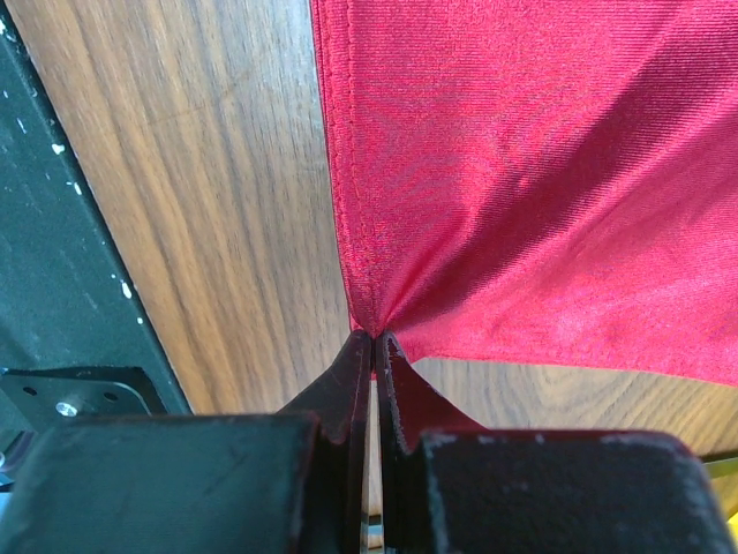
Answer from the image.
[request] Tell me the distance between the spot at (374,146) and the spot at (458,291). Measure in inches.
[reply] 2.2 inches
[request] Of the spot at (374,146) and the spot at (458,291), which is a longer way from the camera?
[reply] the spot at (458,291)
[request] I'm wondering how far the spot at (173,261) is from the spot at (235,307). Measure in inches.
[reply] 1.1 inches
[request] How far is the spot at (519,137) from me, looking through this camera in inches?
[reply] 5.1 inches
[request] Measured from the camera, is the spot at (6,328) farther than the spot at (428,114)? Yes or no?
[reply] yes
[request] For this image, is the spot at (235,307) less than 16 inches away from the camera? Yes or no?
[reply] yes
